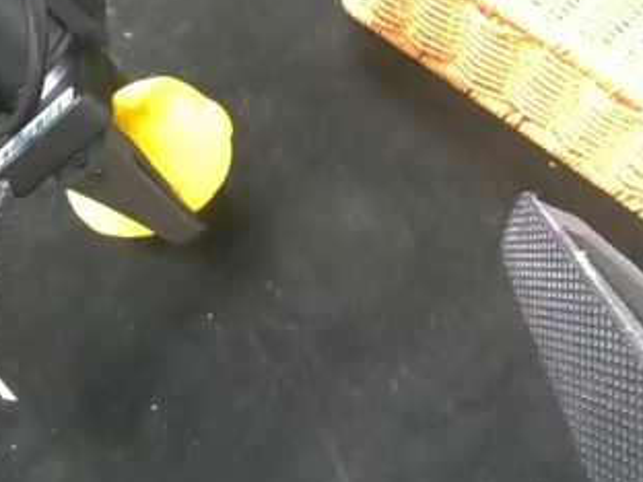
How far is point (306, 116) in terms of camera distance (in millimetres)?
359

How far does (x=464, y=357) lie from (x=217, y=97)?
0.18 meters

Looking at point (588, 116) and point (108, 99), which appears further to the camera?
point (588, 116)

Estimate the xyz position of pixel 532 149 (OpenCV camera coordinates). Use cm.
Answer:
(10.4, -4.6, 35.6)

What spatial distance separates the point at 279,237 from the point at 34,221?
0.13 metres

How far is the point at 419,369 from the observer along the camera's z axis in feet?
1.01

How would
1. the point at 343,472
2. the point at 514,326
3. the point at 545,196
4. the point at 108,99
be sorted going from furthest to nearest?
the point at 545,196, the point at 514,326, the point at 343,472, the point at 108,99

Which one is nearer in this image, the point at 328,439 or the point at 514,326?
the point at 328,439

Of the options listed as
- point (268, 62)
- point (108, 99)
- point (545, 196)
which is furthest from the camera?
point (268, 62)

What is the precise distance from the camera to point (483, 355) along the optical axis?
0.31 meters

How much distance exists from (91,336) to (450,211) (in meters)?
0.18

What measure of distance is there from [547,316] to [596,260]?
1.4 centimetres

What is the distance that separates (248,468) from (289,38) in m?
0.23

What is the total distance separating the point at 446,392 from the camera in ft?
0.99

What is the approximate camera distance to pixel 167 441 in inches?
11.41

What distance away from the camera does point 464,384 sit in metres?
0.30

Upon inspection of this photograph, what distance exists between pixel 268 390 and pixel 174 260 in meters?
0.08

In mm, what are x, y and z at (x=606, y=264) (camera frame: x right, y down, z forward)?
(44, 4, 113)

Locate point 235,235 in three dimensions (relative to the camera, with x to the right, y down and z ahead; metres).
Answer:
(-0.043, -0.003, 0.331)

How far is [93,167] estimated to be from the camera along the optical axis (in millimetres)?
247

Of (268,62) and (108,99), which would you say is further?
(268,62)

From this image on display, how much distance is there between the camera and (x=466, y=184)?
346mm

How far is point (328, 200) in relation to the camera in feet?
1.11
